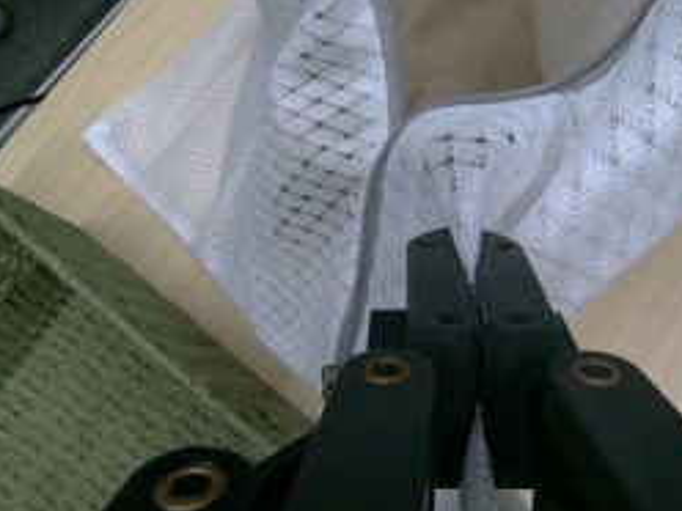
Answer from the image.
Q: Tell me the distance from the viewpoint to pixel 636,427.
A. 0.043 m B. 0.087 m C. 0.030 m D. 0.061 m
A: D
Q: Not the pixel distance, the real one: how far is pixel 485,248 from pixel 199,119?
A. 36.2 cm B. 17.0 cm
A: A
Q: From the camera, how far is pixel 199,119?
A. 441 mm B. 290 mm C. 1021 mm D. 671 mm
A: A
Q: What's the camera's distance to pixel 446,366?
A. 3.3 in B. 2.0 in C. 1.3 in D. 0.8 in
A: A
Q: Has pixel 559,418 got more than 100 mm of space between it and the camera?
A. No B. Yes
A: A
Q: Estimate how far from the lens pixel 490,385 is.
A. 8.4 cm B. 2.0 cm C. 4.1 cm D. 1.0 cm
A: A
